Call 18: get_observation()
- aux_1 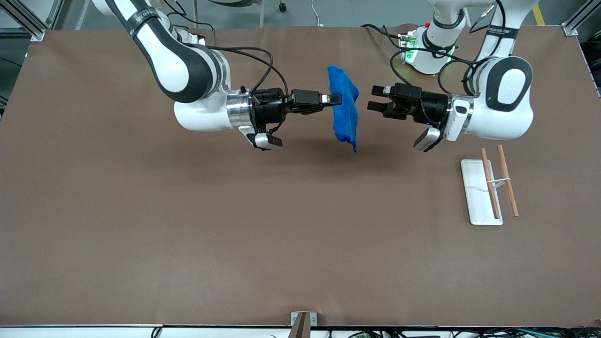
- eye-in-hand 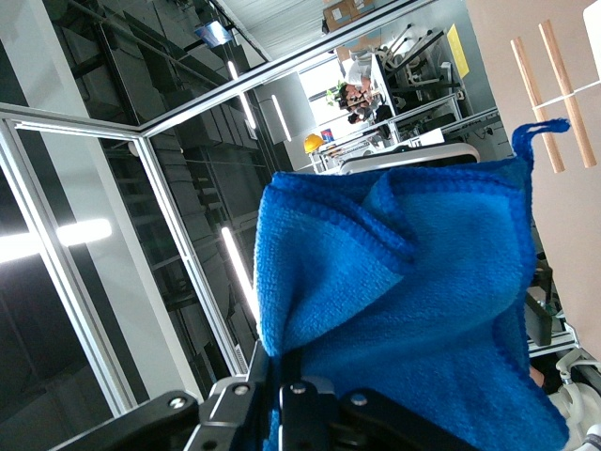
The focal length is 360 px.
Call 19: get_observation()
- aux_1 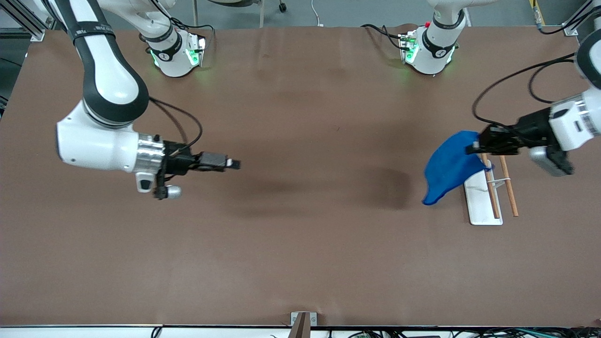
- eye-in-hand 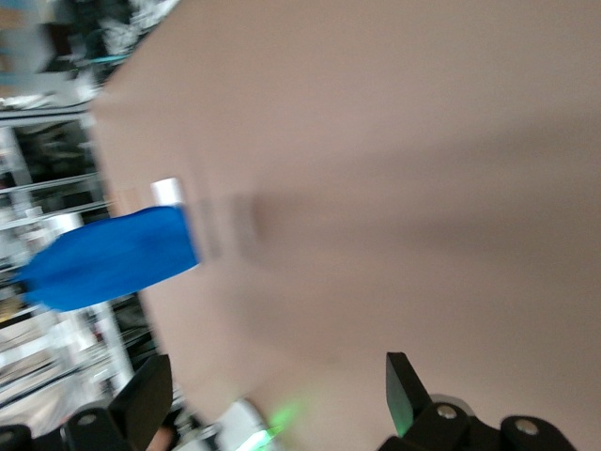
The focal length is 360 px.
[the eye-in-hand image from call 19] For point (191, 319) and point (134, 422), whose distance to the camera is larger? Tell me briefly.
Point (191, 319), it's more distant.

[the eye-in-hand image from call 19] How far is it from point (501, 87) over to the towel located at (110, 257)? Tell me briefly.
Estimated: 0.714 meters.

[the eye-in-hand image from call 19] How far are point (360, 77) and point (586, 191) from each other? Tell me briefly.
That's roughly 0.268 meters.

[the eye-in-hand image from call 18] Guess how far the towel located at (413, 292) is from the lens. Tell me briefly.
Its depth is about 0.154 meters.

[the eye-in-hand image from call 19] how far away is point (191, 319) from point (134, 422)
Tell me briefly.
Roughly 1.059 meters in a straight line.

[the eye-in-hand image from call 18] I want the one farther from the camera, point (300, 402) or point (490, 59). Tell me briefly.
Looks like point (490, 59).

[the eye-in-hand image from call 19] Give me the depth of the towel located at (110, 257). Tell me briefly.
Maybe 0.721 meters.

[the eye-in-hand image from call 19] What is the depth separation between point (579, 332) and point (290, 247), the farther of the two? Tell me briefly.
0.300 meters more distance.

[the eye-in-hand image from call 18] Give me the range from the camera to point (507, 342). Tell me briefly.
It's roughly 0.158 meters from the lens.

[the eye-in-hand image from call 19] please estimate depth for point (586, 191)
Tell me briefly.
That's 0.312 meters.

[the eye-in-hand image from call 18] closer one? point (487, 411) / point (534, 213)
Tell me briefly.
Pretty sure it's point (487, 411).

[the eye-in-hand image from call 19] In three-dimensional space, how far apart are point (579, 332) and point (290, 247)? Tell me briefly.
My estimate is 0.422 meters.

